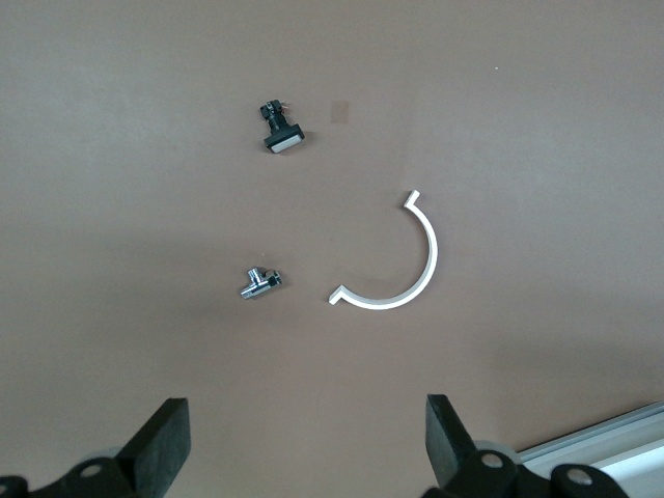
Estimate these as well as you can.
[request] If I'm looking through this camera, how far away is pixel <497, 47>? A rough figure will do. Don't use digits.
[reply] five hundred twenty-seven millimetres
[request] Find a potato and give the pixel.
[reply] not in frame
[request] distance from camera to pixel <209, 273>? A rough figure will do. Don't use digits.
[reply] five hundred eighty-seven millimetres
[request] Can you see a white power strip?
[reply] no
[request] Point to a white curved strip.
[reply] <433, 255>
